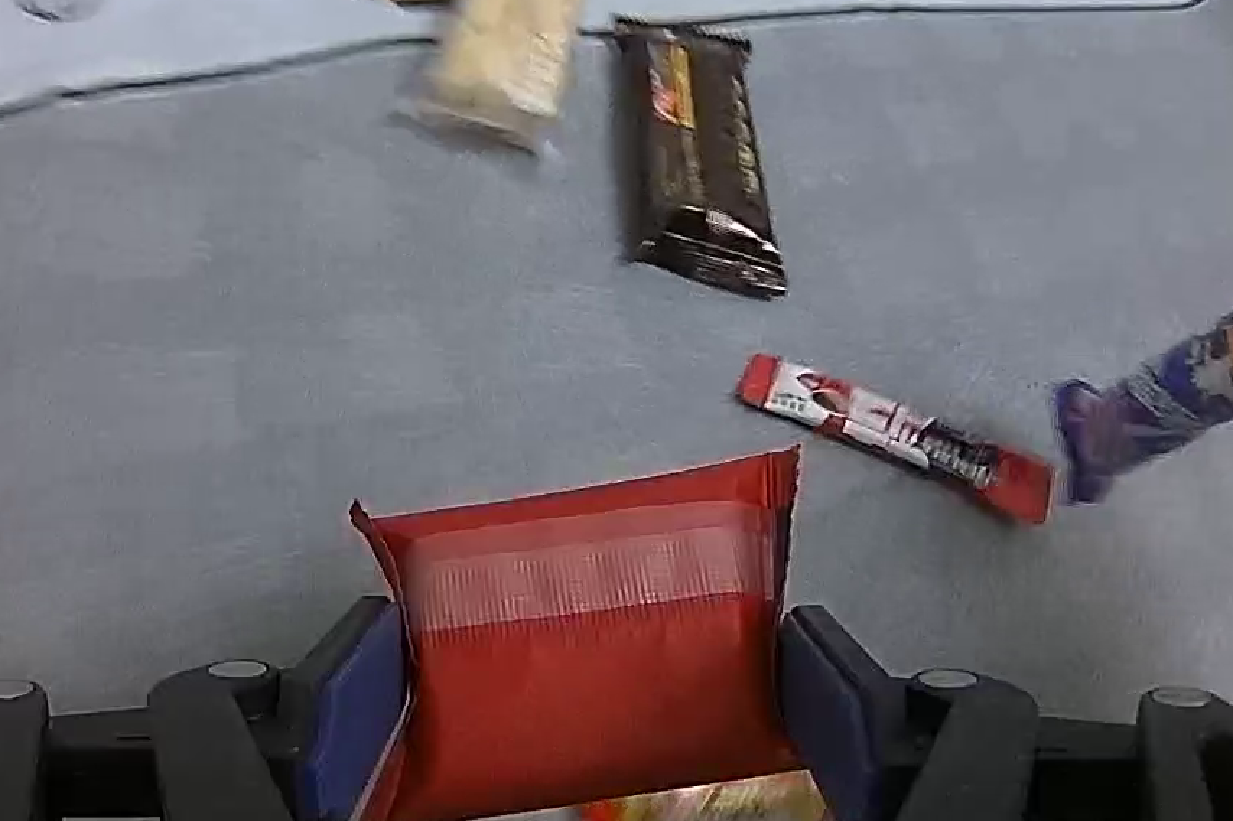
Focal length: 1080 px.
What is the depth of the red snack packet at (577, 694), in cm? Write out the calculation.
Actual size ≈ 4.1 cm
Endpoints: (551, 494), (592, 807)
Size in pixels = √((592 − 551)² + (807 − 494)²) = 316 px
Depth = focal length × actual size / size in pixels = 1080 × 4.1 / 316 = 14.0 cm
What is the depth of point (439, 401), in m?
0.30
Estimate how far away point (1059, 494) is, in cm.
34.0
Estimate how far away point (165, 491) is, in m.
0.26
